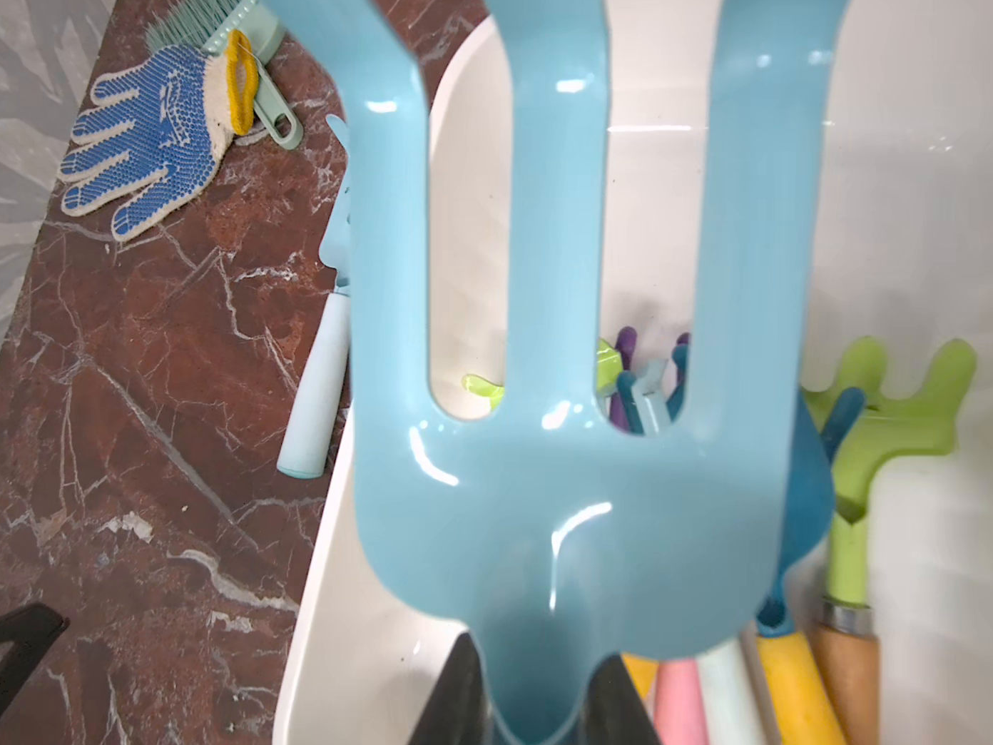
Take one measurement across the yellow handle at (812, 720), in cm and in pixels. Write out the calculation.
Actual size ≈ 1.9 cm
Edge pixels: (780, 733), (834, 712)
Size in pixels = sqrt((834 - 780)^2 + (733 - 712)^2) = 58 px
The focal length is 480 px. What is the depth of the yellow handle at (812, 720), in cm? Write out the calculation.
Distance = focal length * actual size / size in pixels = 480 * 1.9 / 58 = 15.7 cm
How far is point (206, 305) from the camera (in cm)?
34.6
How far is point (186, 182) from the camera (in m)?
0.365
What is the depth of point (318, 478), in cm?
29.3
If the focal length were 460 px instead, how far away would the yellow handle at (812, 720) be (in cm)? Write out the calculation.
Distance = focal length * actual size / size in pixels = 460 * 1.9 / 58 = 15.1 cm
